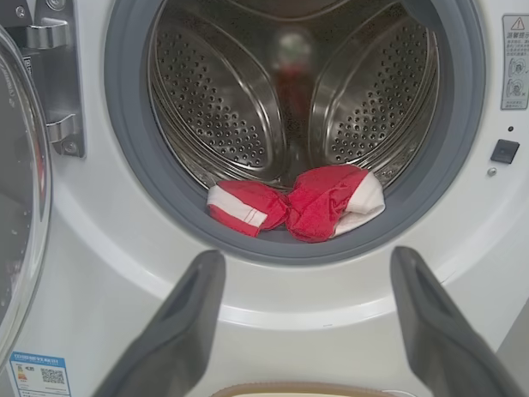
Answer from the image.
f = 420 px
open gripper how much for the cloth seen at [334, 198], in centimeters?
11.2 cm

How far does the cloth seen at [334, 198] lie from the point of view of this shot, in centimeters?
46.4 cm

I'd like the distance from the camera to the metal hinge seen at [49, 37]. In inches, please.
12.5 in

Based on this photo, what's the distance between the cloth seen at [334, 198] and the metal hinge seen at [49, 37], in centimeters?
29.8 cm

